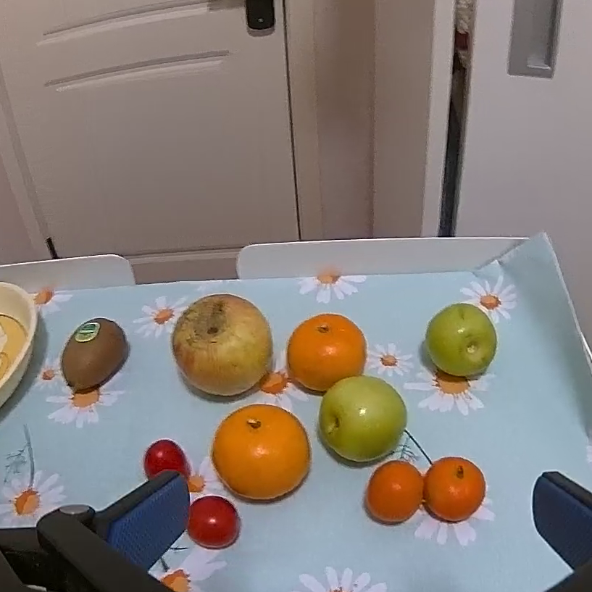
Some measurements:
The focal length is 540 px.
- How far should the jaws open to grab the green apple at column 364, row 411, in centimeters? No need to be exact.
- 5 cm
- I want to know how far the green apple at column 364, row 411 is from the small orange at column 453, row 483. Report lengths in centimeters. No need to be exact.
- 7 cm
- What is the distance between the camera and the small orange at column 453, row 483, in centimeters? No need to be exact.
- 31 cm
